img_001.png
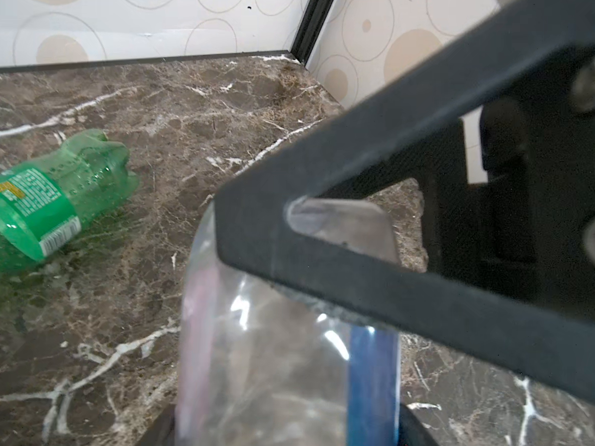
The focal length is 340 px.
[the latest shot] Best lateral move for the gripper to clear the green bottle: right.
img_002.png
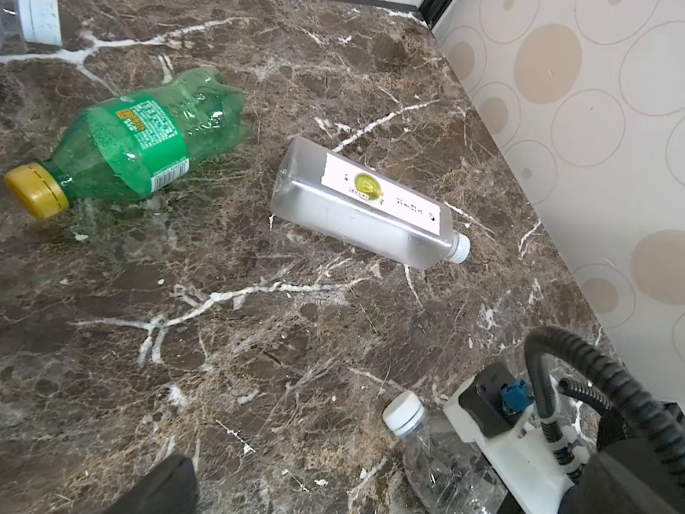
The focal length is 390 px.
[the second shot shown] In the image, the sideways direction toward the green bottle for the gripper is left.
